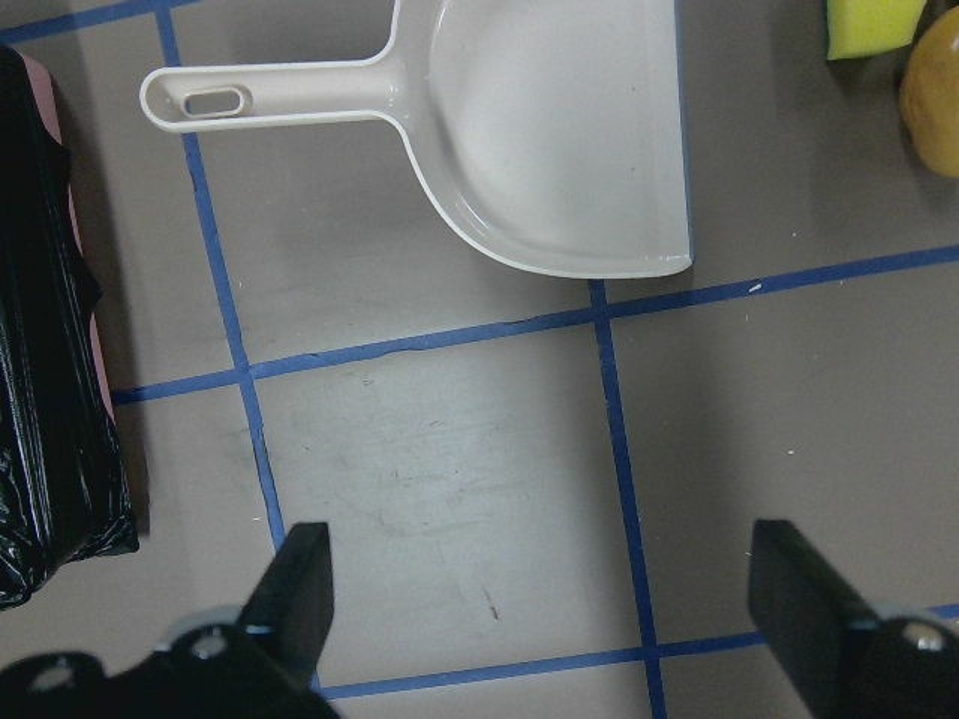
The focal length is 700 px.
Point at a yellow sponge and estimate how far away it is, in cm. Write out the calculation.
Location: (863, 26)
Edges: (829, 29), (914, 29)
Size in the image = 914 - 829 = 85 px
True size ≈ 4.6 cm
Distance from the camera = focal length * true size / size in the image = 700 * 4.6 / 85 = 37.9 cm
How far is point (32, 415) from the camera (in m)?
0.39
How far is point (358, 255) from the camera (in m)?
0.45
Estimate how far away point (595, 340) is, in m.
0.45
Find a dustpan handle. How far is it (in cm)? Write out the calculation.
Location: (297, 93)
Edges: (141, 101), (399, 87)
Size in the image = sqrt((399 - 141)^2 + (101 - 87)^2) = 258 px
True size ≈ 12.8 cm
Distance from the camera = focal length * true size / size in the image = 700 * 12.8 / 258 = 34.7 cm
